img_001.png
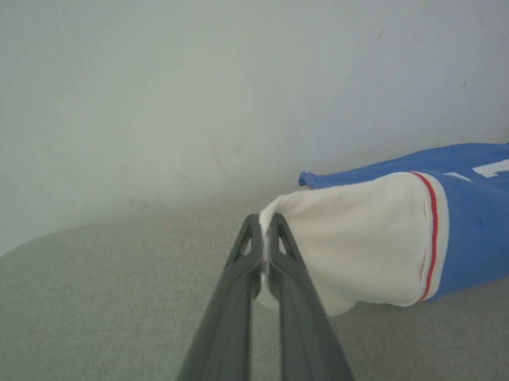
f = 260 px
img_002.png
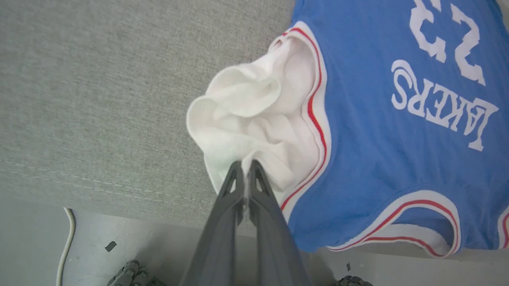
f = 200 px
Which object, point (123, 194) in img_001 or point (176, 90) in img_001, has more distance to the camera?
Point (123, 194) in img_001.
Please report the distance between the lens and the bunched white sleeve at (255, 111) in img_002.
4.2 in.
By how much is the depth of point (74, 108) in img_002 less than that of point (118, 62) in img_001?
8.2 in.
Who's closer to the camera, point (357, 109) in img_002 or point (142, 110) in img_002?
Point (142, 110) in img_002.
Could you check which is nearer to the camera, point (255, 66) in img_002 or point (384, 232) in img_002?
Point (255, 66) in img_002.
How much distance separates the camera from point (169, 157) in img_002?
5.0 in.
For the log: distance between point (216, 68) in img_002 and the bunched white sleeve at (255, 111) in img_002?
1.8 in.
